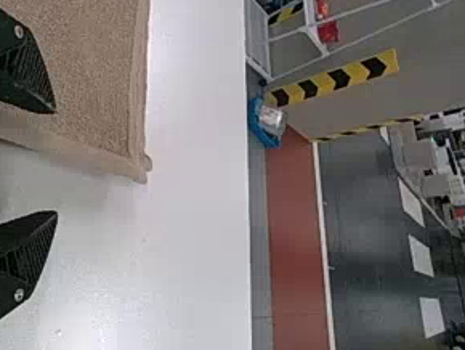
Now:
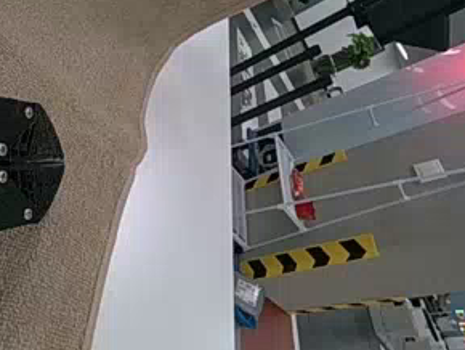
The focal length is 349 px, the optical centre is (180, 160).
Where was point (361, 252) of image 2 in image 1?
[382, 69]
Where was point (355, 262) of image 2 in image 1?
[375, 80]
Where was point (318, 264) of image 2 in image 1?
[338, 86]
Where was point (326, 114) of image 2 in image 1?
out of view
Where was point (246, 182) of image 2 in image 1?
[269, 16]
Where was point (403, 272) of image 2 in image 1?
[422, 87]
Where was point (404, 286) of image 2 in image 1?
[423, 102]
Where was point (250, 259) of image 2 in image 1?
[274, 89]
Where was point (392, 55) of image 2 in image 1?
out of view
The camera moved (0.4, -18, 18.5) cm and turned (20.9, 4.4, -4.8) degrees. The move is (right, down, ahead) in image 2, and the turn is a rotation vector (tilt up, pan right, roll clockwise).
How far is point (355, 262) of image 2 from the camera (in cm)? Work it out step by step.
Match in image 1: (375, 80)
Lens distortion: small
With the camera's turn undone = (375, 80) rotated by (-20.9, -4.4, 4.8) degrees = (340, 224)
Shift in y = 224 - 262 = -38 px
Pixels from centre = 224 - 160 = 64 px
Depth = (focal length · move down - pixels from centre · move ahead) / shift = (349 · (-18) - 64 · 18.5) / (-38) = (-6282 - 1184) / (-38) = -7466 / (-38) = 196.5 cm
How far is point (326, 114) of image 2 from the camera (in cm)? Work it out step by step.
Match in image 1: out of view, so can't triangulate
Depth by eye ≈ 255.8 cm
